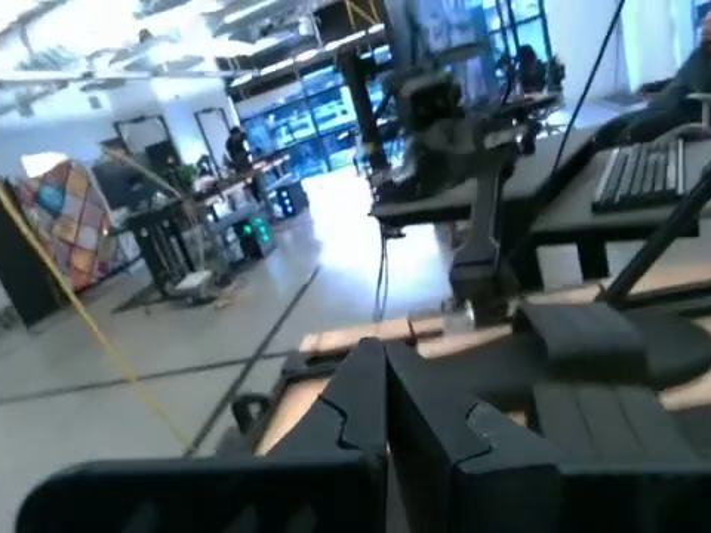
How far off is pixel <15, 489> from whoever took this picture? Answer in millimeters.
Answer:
Close to 2496 millimeters.
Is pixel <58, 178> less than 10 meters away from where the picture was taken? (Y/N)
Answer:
Y
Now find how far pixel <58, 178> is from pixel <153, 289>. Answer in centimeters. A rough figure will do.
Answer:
Somewhere around 165 centimeters.
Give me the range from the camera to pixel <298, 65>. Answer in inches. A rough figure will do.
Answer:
Roughly 211 inches from the viewpoint.
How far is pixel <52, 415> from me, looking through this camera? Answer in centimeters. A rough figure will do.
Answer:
Estimated at 323 centimeters.
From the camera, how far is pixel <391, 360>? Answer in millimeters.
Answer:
92 millimeters, roughly.
